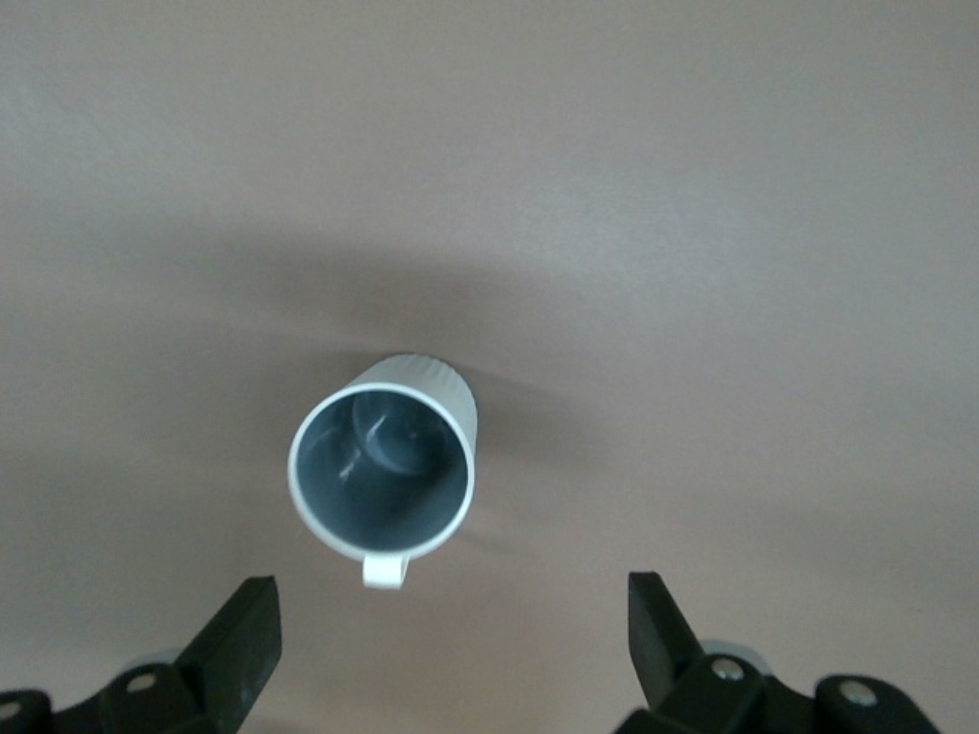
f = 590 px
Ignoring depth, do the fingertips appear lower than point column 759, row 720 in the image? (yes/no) No.
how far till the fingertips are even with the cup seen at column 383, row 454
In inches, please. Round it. Roughly 7 in ahead of the tips.
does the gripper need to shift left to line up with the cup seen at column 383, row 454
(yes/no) Yes
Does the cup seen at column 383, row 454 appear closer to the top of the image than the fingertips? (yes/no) Yes.
